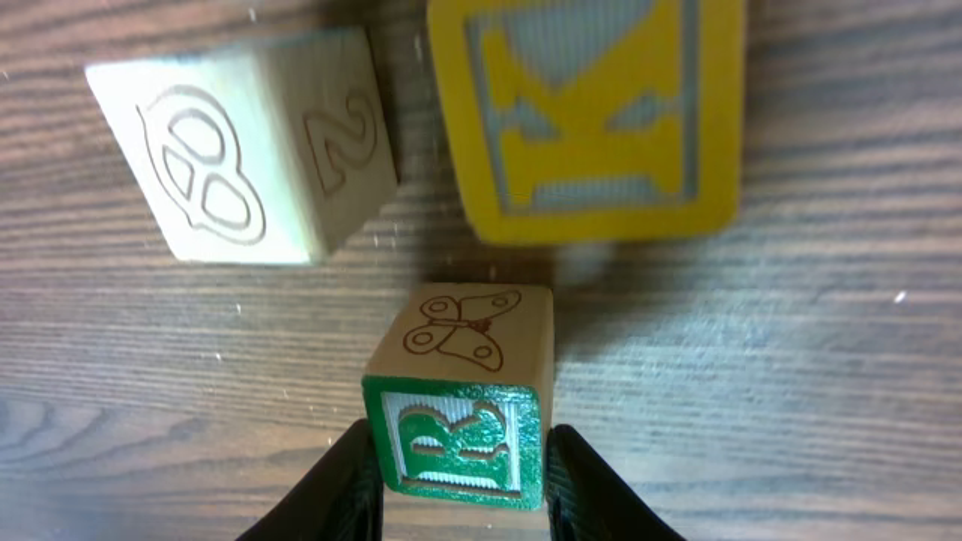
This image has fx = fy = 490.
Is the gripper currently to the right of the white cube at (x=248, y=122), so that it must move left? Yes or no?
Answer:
Yes.
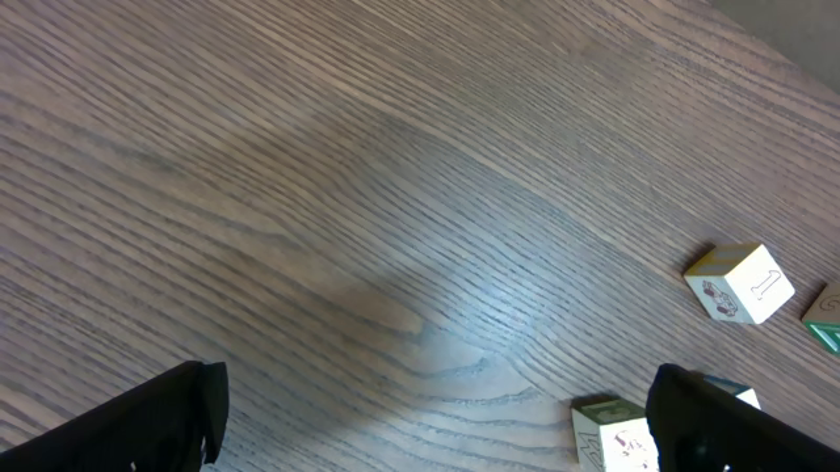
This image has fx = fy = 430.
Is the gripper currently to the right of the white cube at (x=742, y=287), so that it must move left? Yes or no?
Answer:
No.
